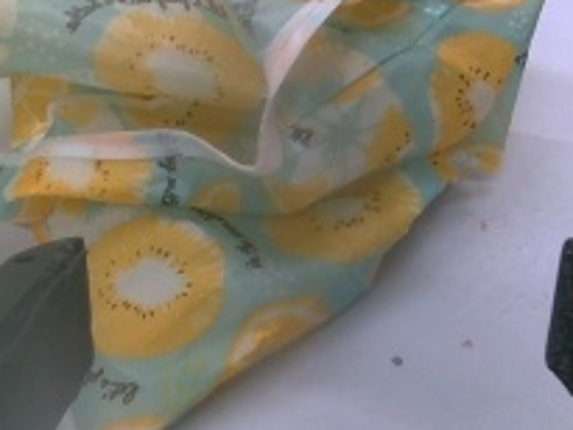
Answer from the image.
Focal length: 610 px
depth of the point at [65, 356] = 85 mm
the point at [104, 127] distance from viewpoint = 185 mm
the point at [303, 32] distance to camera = 147 mm
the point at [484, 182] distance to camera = 226 mm
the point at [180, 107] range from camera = 179 mm
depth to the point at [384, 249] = 187 mm
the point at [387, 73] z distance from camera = 173 mm
